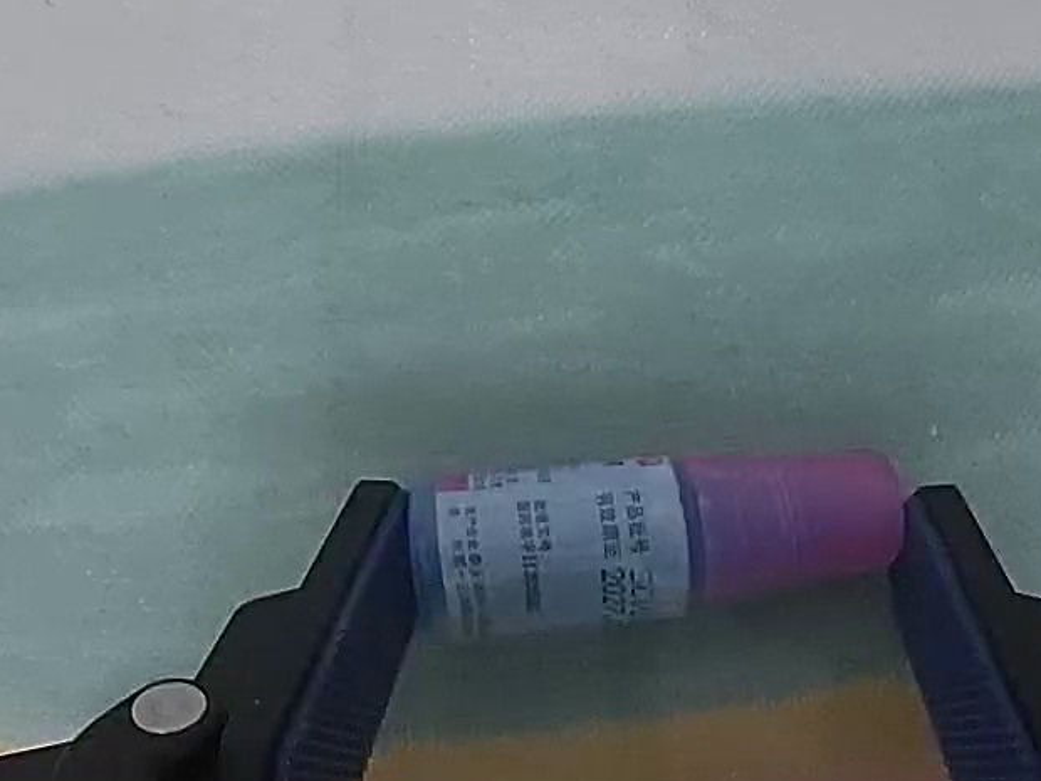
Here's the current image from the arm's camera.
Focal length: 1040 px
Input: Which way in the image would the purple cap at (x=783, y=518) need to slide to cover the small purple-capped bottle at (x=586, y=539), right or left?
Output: left
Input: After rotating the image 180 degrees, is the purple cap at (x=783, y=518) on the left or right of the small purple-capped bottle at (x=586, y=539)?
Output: left
